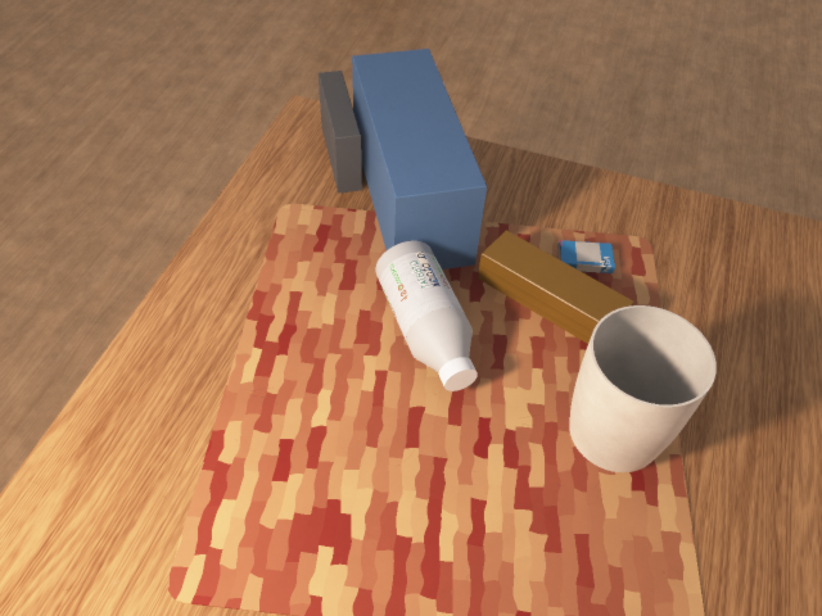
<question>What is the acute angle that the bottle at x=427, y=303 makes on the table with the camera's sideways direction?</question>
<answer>70°</answer>
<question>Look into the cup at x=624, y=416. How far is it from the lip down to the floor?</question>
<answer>11.1 cm</answer>
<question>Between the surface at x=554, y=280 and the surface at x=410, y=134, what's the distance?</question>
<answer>19.4 cm</answer>
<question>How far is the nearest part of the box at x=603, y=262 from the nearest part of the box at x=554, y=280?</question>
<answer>2.0 cm</answer>
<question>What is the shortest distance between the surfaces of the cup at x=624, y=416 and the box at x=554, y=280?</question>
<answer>3.8 cm</answer>
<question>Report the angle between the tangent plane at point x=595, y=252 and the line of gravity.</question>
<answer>90°</answer>
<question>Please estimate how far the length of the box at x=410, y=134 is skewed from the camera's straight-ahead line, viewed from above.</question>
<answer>15°</answer>
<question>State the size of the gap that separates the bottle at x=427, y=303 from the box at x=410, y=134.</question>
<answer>0.5 cm</answer>
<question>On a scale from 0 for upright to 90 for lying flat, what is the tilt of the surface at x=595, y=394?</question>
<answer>1°</answer>
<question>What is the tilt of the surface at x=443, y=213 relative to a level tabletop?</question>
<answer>90°</answer>
